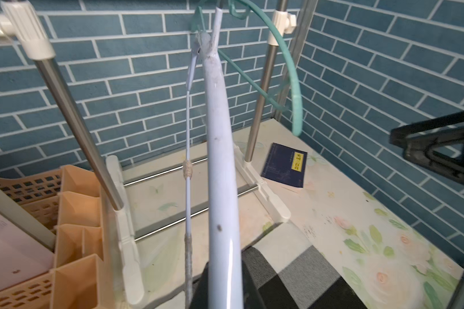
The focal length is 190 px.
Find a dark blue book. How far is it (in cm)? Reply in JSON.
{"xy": [286, 160], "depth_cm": 68.3}
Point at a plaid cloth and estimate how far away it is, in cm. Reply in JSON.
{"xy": [299, 284], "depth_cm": 41.2}
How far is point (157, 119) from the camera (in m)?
0.589
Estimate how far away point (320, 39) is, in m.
0.647
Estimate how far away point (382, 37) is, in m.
0.511
